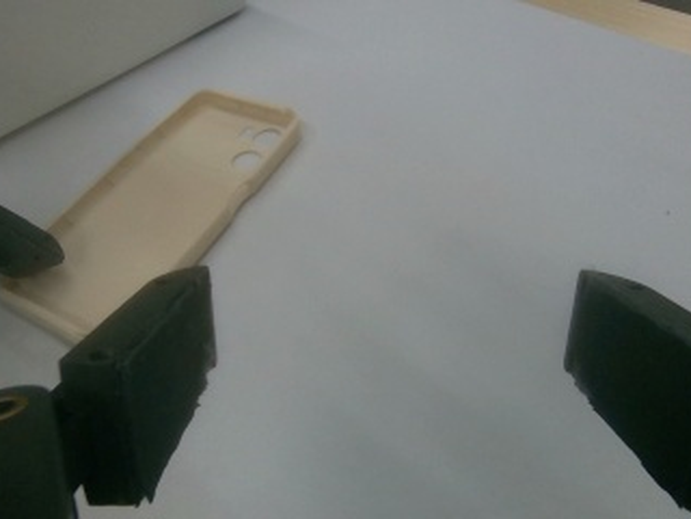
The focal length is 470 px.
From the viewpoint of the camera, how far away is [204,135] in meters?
0.285

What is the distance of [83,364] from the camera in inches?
2.49

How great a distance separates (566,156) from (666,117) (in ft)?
0.235

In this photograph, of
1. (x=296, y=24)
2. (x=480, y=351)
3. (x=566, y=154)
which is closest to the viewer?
(x=480, y=351)

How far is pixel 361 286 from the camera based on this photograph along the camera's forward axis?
218 mm

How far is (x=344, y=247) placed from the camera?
0.232m

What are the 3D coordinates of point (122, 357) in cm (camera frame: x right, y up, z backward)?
(-3.1, -1.4, -6.5)

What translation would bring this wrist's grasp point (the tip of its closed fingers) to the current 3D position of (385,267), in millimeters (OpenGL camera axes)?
(10, 3, -111)

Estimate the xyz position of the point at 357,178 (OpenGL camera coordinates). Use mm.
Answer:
(7, 45, -258)

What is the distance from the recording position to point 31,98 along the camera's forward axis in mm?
288

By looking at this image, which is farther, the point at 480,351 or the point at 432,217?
the point at 432,217

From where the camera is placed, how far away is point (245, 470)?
0.573 ft

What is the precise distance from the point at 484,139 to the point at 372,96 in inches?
3.06

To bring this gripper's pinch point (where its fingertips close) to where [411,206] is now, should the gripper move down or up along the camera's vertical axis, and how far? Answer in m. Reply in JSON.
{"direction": "up", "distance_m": 0.034}

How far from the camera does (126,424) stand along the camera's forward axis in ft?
0.214

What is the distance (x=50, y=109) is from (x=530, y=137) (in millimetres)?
299

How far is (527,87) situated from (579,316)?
0.246m

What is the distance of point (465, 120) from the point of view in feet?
0.924

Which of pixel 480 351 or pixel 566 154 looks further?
pixel 566 154

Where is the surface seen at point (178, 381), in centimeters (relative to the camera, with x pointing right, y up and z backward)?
(-2.9, -2.1, -8.0)

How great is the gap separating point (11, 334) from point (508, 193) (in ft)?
0.820

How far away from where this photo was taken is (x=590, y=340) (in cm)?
9.1

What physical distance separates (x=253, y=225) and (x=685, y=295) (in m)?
0.204

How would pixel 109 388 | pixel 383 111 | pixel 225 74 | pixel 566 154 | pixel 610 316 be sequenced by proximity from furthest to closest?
pixel 225 74 > pixel 383 111 > pixel 566 154 > pixel 610 316 > pixel 109 388

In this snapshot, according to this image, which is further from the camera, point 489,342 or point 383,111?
point 383,111

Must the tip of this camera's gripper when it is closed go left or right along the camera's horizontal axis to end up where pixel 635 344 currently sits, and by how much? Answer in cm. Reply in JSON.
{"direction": "right", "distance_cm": 4.0}

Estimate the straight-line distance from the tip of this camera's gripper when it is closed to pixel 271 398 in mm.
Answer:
100
